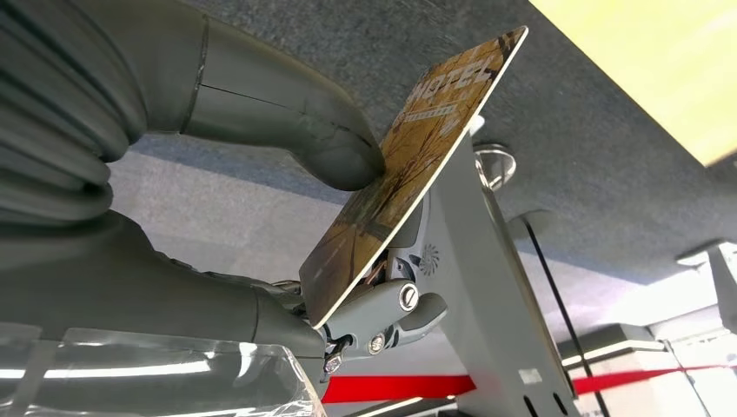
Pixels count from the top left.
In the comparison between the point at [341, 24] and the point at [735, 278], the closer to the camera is the point at [341, 24].
